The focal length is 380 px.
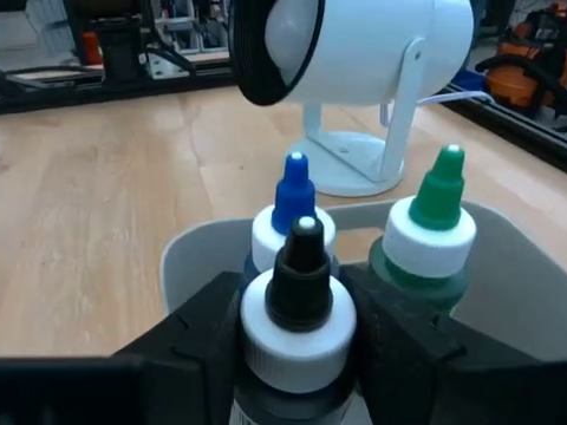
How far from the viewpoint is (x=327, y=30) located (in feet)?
0.683

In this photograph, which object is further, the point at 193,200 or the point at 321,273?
the point at 193,200

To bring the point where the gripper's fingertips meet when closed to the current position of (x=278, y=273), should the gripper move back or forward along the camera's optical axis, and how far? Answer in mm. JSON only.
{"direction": "back", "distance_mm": 29}

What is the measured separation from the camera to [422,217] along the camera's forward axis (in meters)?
0.126

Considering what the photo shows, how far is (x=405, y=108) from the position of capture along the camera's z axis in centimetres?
27.2

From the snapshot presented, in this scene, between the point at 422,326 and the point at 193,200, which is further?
the point at 193,200

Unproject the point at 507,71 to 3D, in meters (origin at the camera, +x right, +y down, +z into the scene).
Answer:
(1.372, -0.870, 2.449)

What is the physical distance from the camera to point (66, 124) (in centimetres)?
43.3

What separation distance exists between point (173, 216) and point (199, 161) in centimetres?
8.9

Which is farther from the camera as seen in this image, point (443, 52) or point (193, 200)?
point (193, 200)

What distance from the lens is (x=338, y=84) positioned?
24.3 cm

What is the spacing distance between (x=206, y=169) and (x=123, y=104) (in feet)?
0.706

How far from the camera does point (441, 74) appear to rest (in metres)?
0.284

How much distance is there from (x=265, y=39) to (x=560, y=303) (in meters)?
0.241

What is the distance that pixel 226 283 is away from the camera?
91 mm

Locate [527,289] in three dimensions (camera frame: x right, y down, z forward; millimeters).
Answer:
(93, 30, 152)

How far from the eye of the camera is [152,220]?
0.949 ft

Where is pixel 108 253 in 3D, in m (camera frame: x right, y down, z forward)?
(-0.123, 0.029, 0.259)

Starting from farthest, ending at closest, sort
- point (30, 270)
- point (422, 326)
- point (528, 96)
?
point (528, 96) > point (30, 270) > point (422, 326)

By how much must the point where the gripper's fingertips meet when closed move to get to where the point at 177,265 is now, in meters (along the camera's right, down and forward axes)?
(-0.043, 0.001, 0.036)

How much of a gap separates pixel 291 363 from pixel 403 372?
0.022 meters

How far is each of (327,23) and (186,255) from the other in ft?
0.478

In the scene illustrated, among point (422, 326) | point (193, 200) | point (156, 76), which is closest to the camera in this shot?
point (422, 326)

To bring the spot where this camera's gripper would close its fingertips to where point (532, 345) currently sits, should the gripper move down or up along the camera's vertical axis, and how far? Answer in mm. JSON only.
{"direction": "down", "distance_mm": 31}

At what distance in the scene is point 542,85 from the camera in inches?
93.94

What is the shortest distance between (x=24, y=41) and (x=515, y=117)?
4294mm

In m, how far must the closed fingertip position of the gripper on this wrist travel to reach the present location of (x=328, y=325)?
0.026
